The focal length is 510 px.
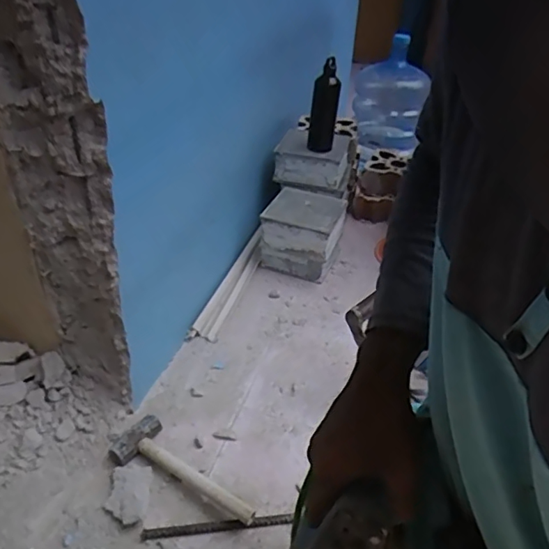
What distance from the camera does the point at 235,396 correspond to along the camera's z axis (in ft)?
3.652

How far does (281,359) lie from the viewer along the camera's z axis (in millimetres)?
1206

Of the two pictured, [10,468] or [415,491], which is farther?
[10,468]

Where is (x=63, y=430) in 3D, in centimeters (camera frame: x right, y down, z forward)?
(-41.4, 30.7, 101.0)

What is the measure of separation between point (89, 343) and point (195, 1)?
817 mm

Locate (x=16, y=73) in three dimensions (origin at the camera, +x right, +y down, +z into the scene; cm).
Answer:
(-37.1, -28.9, 74.0)

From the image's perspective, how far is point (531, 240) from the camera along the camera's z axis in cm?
22.7

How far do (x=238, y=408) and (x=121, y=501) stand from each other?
29.8 cm

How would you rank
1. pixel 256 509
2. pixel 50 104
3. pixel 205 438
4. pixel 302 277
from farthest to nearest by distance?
pixel 302 277 > pixel 205 438 > pixel 256 509 > pixel 50 104

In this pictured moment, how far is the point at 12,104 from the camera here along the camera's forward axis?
73.2 centimetres

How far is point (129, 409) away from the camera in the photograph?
1.047 metres

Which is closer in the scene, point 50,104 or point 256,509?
point 50,104

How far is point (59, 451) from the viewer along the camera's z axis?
981 millimetres

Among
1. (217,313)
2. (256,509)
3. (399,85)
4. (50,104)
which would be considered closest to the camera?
(50,104)

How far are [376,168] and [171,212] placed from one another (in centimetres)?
85.6

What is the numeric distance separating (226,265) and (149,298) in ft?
1.416

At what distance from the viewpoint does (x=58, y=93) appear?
2.322ft

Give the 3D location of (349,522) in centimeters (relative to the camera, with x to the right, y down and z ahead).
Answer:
(5.2, 17.2, 35.8)

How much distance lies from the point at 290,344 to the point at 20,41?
83.5 cm

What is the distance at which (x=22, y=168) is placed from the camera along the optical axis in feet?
2.607

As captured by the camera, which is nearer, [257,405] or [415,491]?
[415,491]

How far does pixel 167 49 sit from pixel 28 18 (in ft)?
1.483

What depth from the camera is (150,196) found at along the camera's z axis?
3.286 feet
